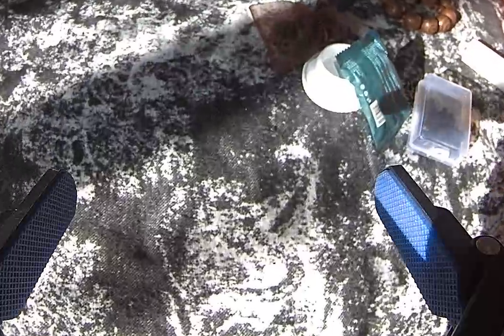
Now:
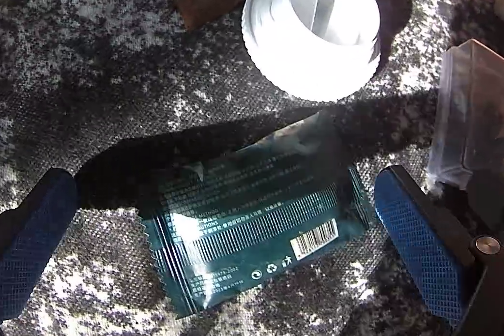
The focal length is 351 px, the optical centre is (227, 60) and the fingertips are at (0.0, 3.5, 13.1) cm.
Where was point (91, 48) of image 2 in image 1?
[228, 83]
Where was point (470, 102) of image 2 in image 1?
[430, 109]
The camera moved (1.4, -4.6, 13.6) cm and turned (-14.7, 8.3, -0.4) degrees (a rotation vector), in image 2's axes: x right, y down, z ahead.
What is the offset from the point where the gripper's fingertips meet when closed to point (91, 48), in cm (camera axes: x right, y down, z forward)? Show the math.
In image 1: (228, 83)
Lens distortion: too large to triangulate
Estimated depth ≈ 12.4 cm
Right of the camera ≈ -5.1 cm
Down from the camera ≈ -0.4 cm
From the fingertips = (right, down, depth) - fingertips = (-5.1, -0.4, 12.4) - (0.0, 3.5, 13.1) = (-5.1, -3.9, -0.7) cm
If I closed now, would that point be between the fingertips? no
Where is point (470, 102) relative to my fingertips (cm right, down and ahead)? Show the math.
In image 1: (430, 109)
Lens distortion: large, but it has little effect on this depth
With the camera's turn undone = (430, 109) rotated by (14.7, -8.3, 0.4) degrees = (366, 19)
Parallax in x = 366 - 470 = -104 px
Pixels from centre = 366 - 227 = 139 px
Depth = (focal length × move right - pixels from centre × move ahead) / parallax = (351 × 1.4 - 139 × 13.6) / (-104) = (491.4 - 1890.4) / (-104) = -1399 / (-104) = 13.5 cm
Right of the camera ≈ 11.4 cm
Down from the camera ≈ 2.0 cm
From the fingertips = (right, down, depth) - fingertips = (11.4, 2.0, 13.5) - (0.0, 3.5, 13.1) = (11.4, -1.5, 0.4) cm
If I closed now, would that point be between the fingertips? no
